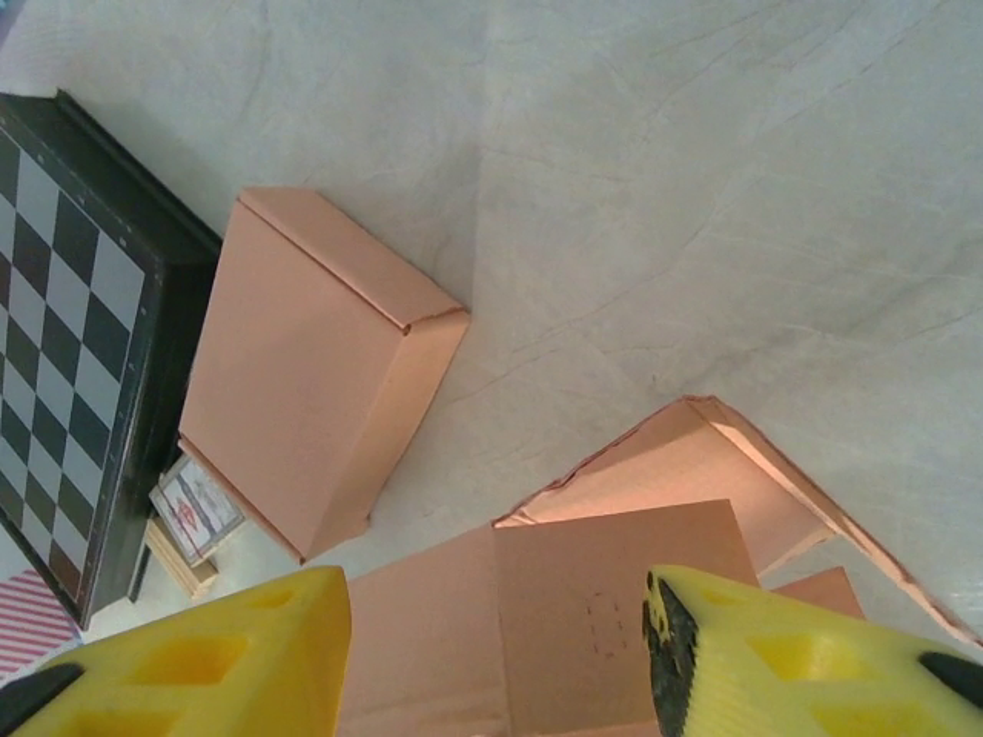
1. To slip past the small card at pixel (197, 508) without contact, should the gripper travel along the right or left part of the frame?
right
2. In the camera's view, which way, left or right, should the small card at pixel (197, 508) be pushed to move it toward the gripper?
right
